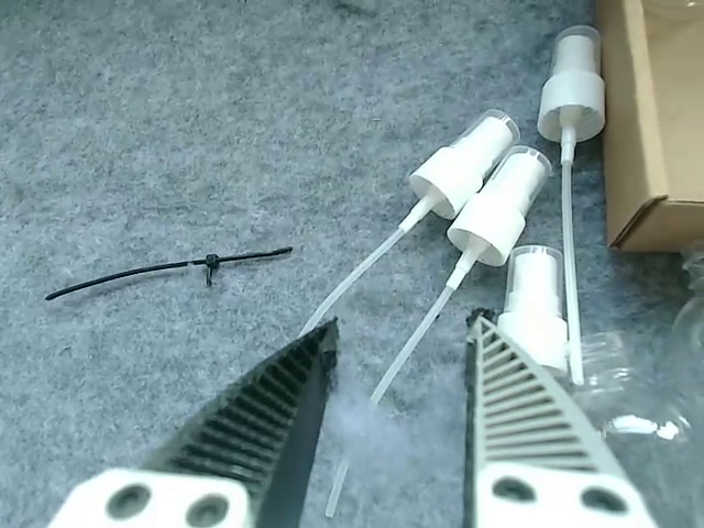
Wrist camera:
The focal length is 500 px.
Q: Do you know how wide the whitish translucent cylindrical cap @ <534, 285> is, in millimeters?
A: 17
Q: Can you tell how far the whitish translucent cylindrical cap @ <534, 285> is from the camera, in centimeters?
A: 16.6
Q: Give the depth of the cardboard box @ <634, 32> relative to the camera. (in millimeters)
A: 157
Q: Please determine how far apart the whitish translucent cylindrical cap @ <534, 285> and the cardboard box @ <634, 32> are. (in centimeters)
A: 8.6
